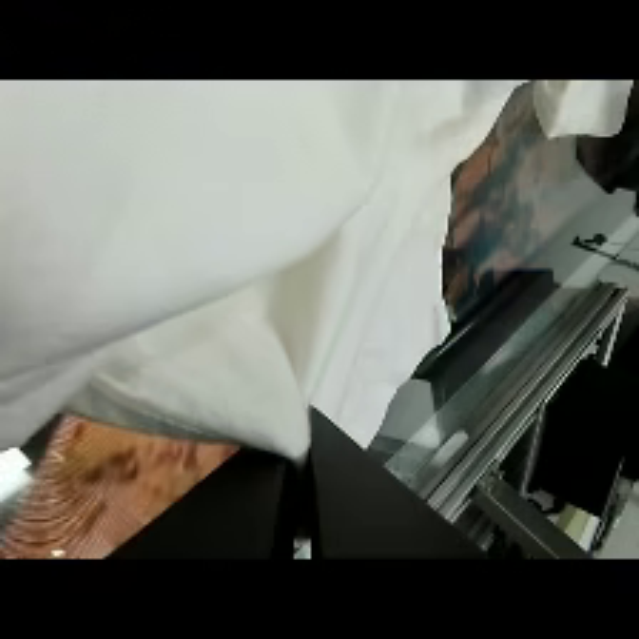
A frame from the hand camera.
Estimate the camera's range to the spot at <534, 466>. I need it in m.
About 0.672 m.
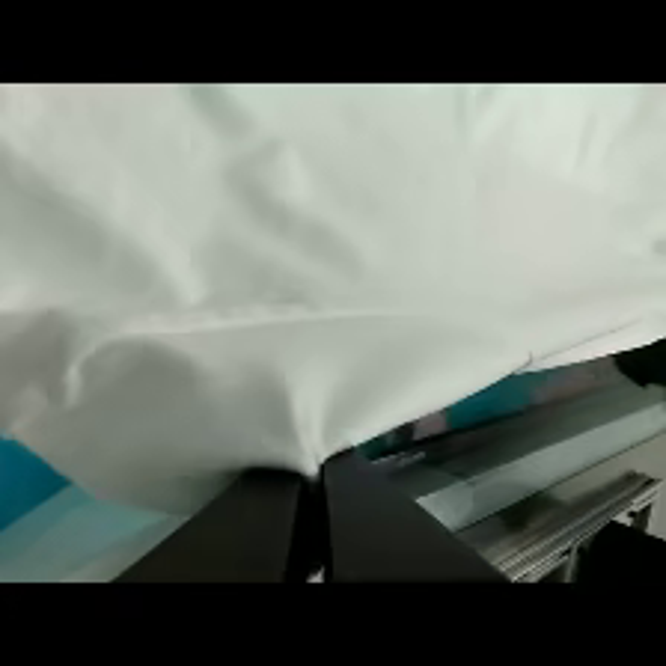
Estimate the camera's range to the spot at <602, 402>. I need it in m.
About 0.707 m.
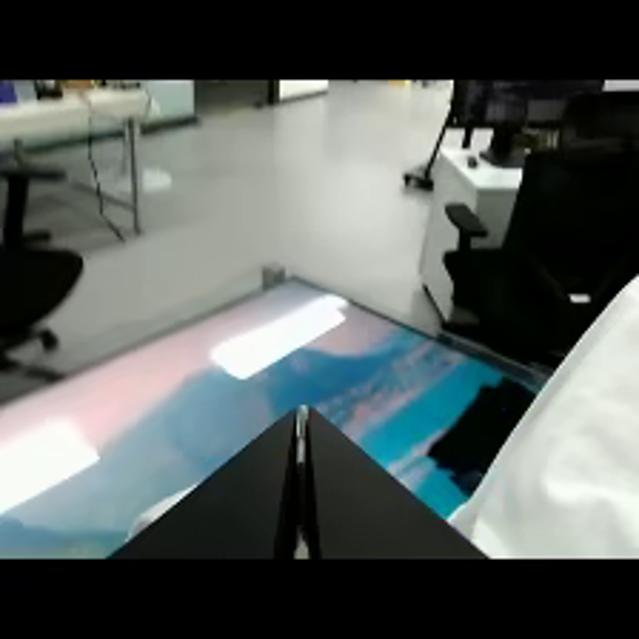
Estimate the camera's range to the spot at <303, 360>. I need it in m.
About 1.266 m.
